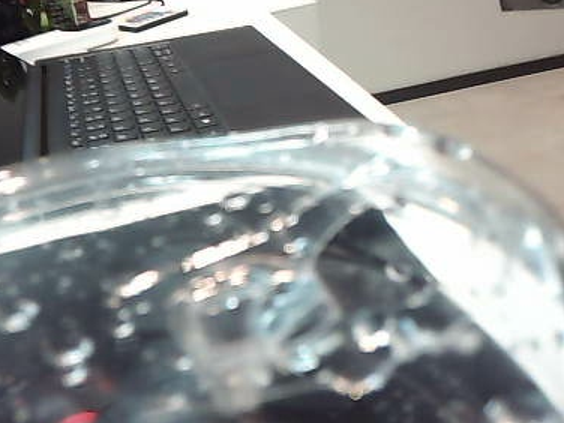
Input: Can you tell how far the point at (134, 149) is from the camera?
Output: 16.5 in
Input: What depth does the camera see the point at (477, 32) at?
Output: 87.3 in
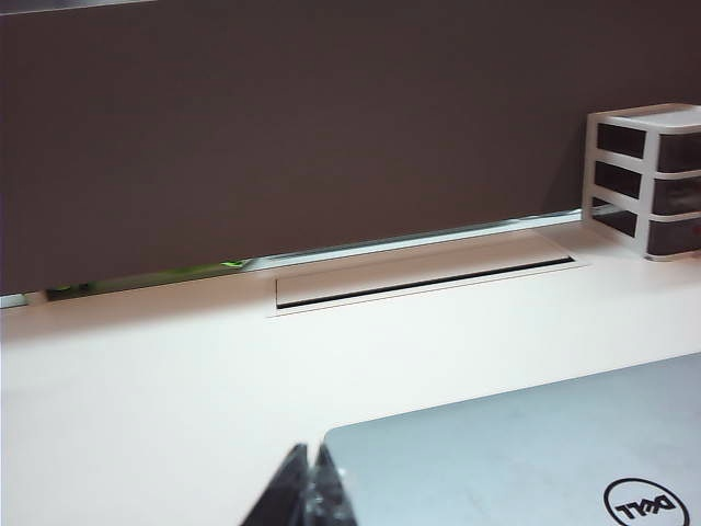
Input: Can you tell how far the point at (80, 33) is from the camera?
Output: 21.5 in
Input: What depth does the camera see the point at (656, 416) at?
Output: 12.8 in
